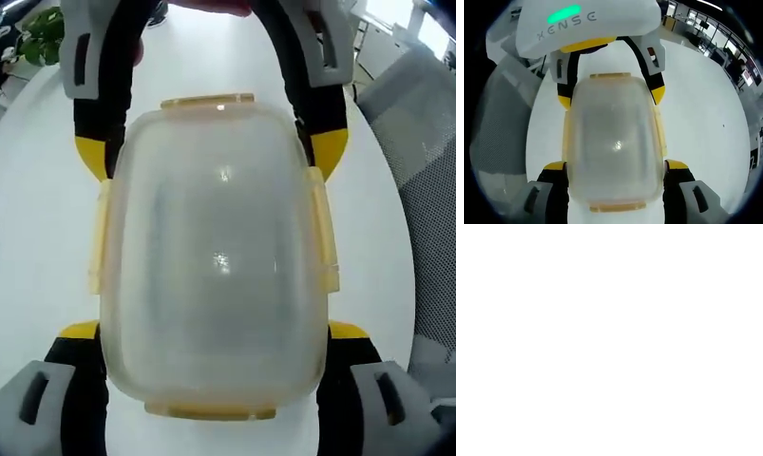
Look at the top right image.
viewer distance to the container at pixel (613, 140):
13.0 centimetres
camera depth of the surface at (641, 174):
11.0 centimetres
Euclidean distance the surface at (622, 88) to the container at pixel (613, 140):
7.8 centimetres
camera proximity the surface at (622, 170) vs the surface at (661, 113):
The surface at (622, 170)
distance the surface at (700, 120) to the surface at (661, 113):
12.9 centimetres
